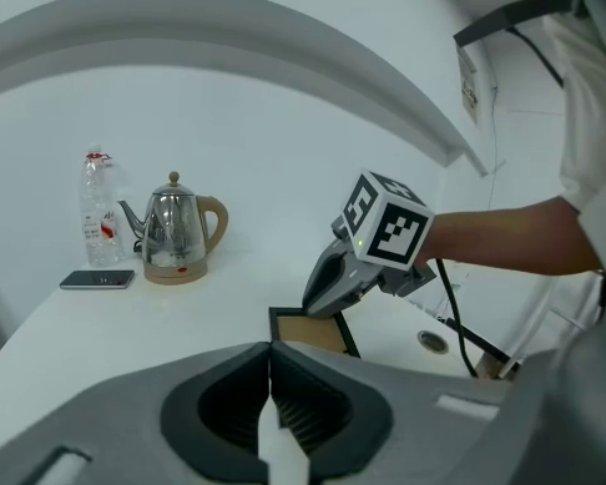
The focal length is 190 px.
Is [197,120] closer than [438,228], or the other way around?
[438,228]

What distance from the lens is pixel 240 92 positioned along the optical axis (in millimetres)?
458

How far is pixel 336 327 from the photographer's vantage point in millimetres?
255

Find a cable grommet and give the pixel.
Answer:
(433, 342)

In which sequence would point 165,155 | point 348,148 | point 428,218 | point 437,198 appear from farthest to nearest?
point 437,198, point 348,148, point 165,155, point 428,218

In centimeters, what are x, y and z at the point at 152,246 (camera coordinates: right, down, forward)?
(-30.8, 0.4, 31.5)

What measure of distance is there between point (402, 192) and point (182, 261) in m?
0.397

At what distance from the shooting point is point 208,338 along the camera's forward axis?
0.759 feet

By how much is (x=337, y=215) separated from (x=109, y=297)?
0.749 m

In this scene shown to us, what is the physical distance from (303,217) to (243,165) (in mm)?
274

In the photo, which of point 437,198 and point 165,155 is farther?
point 437,198

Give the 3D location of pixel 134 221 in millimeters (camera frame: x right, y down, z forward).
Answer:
(-351, -51, 301)

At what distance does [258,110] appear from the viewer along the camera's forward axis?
1.641ft

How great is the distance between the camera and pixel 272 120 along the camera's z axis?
0.529 meters

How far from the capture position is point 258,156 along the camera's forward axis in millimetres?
542

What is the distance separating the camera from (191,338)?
8.71 inches

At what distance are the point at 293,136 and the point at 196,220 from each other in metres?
0.413

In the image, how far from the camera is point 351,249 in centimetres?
23.4
